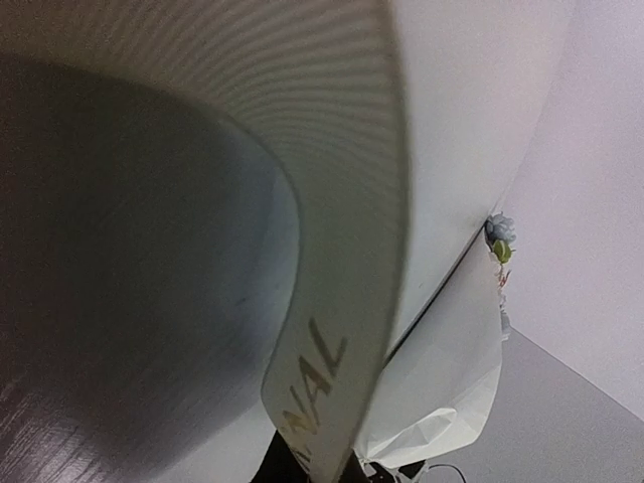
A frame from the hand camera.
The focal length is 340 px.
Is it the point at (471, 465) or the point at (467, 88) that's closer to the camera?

the point at (467, 88)

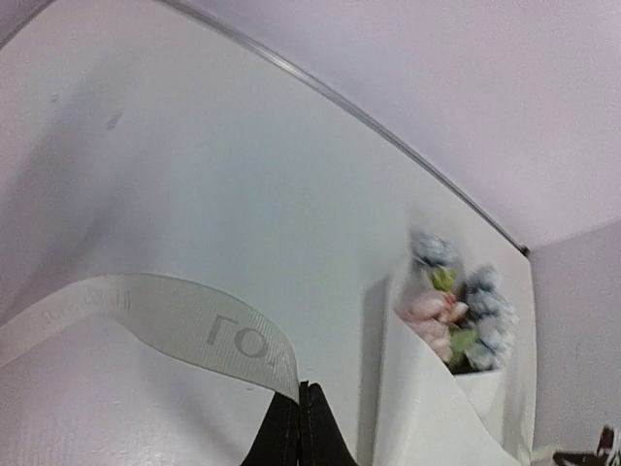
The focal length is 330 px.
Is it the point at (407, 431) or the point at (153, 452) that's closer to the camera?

the point at (153, 452)

